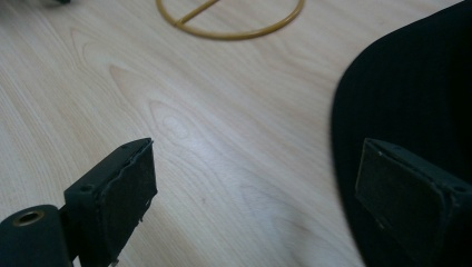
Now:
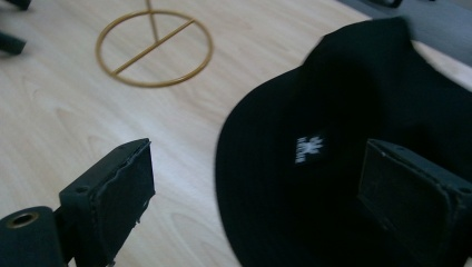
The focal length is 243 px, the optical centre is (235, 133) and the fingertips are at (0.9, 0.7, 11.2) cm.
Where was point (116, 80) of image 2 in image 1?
[181, 31]
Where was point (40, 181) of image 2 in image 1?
[88, 158]
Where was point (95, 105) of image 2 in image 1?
[156, 61]
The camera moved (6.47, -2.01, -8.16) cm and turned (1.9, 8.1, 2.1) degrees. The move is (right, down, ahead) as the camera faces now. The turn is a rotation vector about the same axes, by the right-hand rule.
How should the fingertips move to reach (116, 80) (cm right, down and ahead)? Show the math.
In image 1: (181, 31)
Lens distortion: small
With the camera's turn undone = (181, 31) rotated by (-1.9, -8.1, -2.1) degrees = (141, 39)
Parallax in y = 39 - 80 = -41 px
Pixels from centre = 39 - 133 = -94 px
Depth = (focal length * move down - pixels from centre * move ahead) / parallax = (243 * (-2.01) - (-94) * (-8.16)) / (-41) = (-488.43 - 767.04) / (-41) = -1255.47 / (-41) = 30.6 cm
Right of the camera ~ -15.2 cm
Down from the camera ~ -6.7 cm
From the fingertips = (right, down, depth) - fingertips = (-15.2, -6.7, 30.6) - (0.9, 0.7, 11.2) = (-16.1, -7.4, 19.4) cm
Would the fingertips close on that exact spot? no
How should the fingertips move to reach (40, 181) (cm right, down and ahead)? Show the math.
In image 1: (88, 158)
Lens distortion: small
With the camera's turn undone = (88, 158) rotated by (-1.9, -8.1, -2.1) degrees = (37, 176)
Parallax in y = 176 - 181 = -5 px, too small to triangulate
Estimated depth ~ 23.4 cm
Right of the camera ~ -19.0 cm
Down from the camera ~ 4.7 cm
From the fingertips = (right, down, depth) - fingertips = (-19.0, 4.7, 23.4) - (0.9, 0.7, 11.2) = (-19.9, 4.0, 12.2) cm
Would the fingertips close on that exact spot? no
